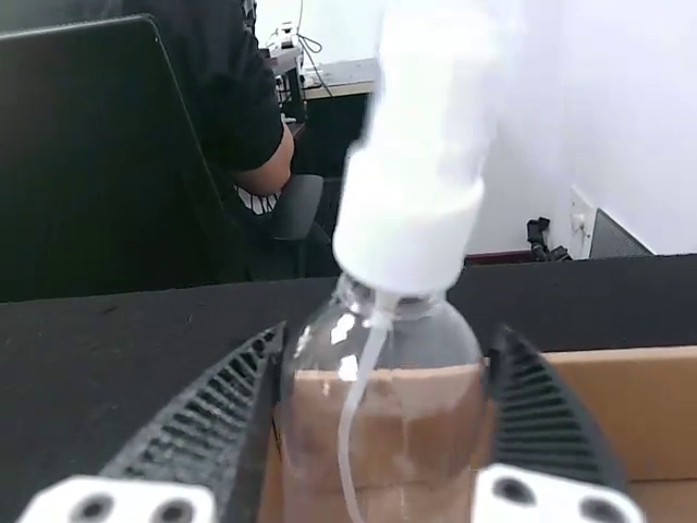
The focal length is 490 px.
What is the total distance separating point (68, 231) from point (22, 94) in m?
0.152

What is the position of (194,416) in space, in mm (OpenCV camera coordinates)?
(-28, 31, 96)

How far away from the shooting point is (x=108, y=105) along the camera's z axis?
1.611 feet

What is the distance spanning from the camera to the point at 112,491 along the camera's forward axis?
7.6 centimetres

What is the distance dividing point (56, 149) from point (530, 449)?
0.555 m

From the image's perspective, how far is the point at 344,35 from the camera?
5.829ft

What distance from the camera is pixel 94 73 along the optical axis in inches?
18.68

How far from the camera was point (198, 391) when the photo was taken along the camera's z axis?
0.332 ft

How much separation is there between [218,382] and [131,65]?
17.97 inches

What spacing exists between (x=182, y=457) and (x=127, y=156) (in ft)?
1.625

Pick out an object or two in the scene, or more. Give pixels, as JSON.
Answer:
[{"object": "bottle", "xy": [380, 421]}]

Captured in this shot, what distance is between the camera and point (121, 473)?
8.2 cm

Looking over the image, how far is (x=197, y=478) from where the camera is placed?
84mm

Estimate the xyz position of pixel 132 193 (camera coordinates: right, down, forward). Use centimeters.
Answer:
(-22.9, -6.8, 54.1)

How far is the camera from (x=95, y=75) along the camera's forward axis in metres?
0.476
